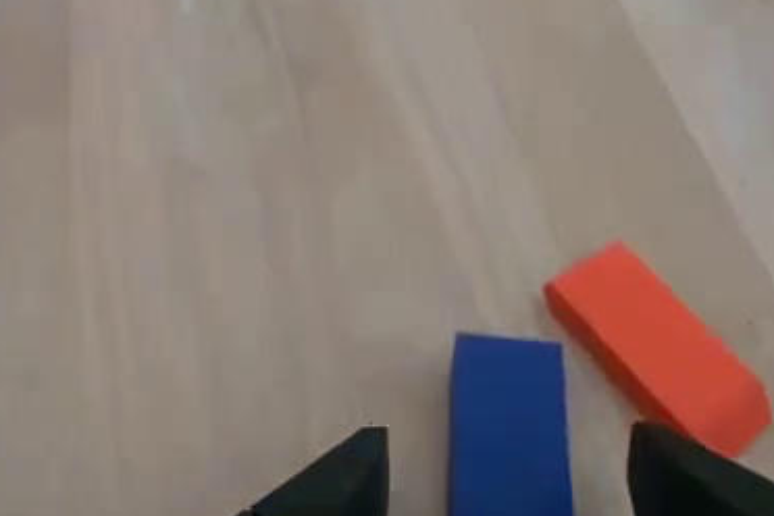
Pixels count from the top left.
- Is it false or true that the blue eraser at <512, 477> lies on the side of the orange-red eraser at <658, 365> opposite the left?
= false
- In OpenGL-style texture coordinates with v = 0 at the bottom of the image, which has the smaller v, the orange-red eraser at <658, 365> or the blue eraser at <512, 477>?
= the blue eraser
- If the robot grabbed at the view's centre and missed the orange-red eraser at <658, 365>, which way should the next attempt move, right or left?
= right
